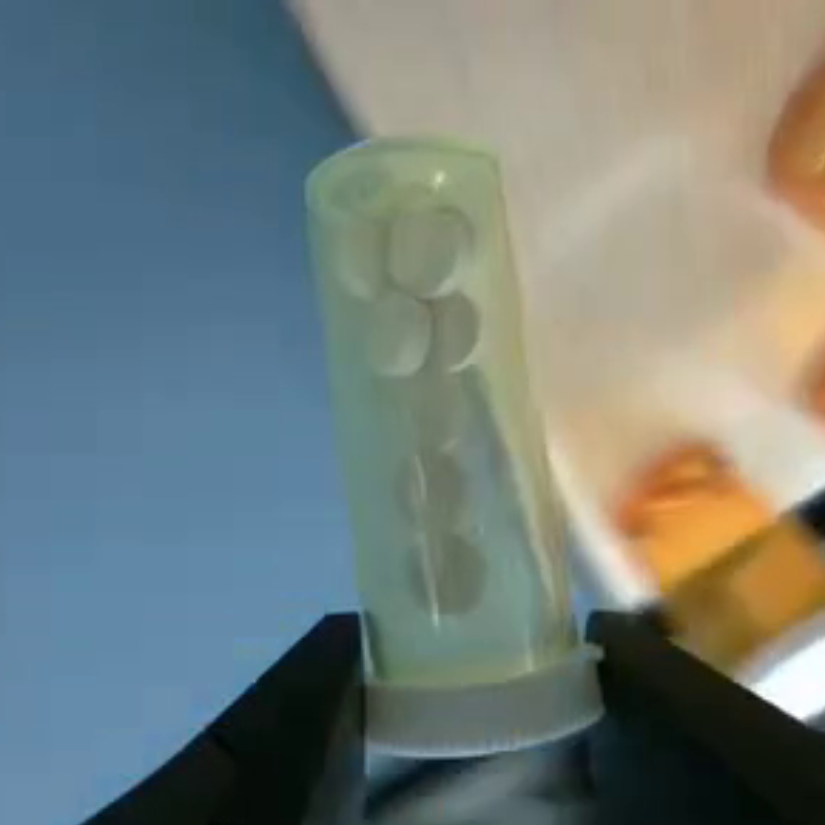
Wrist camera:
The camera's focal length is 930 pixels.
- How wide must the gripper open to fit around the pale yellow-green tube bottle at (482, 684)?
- 0.8 in
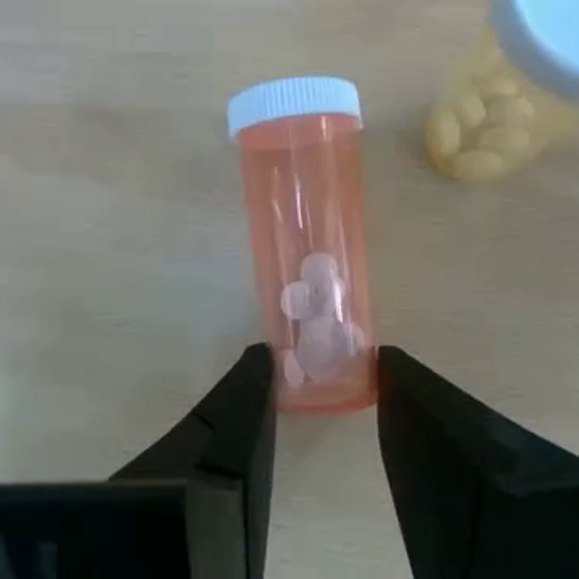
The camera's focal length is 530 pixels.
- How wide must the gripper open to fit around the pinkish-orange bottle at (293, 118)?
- 0.9 in
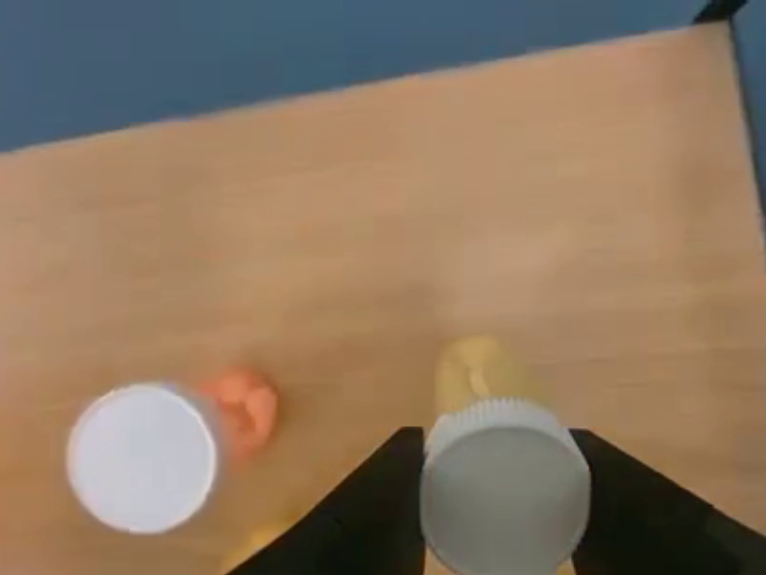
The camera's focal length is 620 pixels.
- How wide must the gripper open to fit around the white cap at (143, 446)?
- 1.0 in
